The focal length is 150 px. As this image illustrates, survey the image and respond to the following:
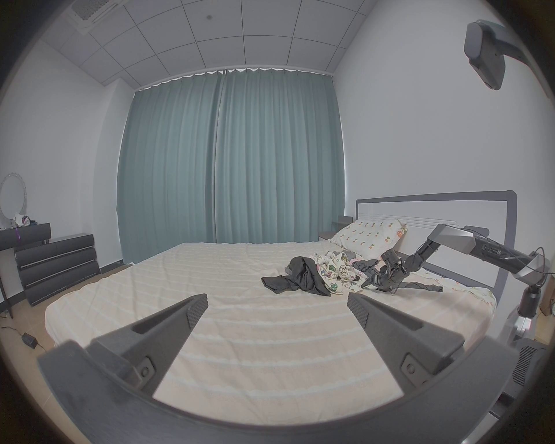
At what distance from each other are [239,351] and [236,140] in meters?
1.994

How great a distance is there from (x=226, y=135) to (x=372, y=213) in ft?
6.242

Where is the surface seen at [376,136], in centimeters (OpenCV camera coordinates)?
(96.7, -81.9, 116.2)

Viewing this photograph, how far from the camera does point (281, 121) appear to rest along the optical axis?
1.734 m

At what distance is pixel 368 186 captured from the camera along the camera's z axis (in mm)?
1372

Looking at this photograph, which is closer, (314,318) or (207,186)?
(314,318)

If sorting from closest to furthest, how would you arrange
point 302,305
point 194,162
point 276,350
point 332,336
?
point 276,350 < point 332,336 < point 302,305 < point 194,162

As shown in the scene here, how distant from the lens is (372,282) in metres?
0.564

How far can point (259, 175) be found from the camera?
1769 millimetres

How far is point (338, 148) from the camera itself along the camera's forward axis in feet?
6.001

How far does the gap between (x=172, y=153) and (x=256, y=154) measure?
1137 mm

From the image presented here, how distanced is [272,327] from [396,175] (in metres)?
1.344

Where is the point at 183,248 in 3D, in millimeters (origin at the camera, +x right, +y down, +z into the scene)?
(-888, 260, 1290)

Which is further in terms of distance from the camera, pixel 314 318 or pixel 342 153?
pixel 342 153

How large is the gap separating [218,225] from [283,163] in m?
1.097

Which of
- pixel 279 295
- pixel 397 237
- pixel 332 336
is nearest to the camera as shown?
pixel 332 336

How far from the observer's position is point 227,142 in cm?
169.5

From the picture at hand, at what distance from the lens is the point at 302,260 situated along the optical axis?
0.651m

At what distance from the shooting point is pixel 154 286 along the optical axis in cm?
57.1

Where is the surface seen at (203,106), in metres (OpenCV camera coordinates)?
(-1.000, -1.574, 1.613)

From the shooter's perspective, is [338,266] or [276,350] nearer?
[276,350]

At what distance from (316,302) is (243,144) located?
6.007 ft

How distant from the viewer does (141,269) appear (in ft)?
2.389
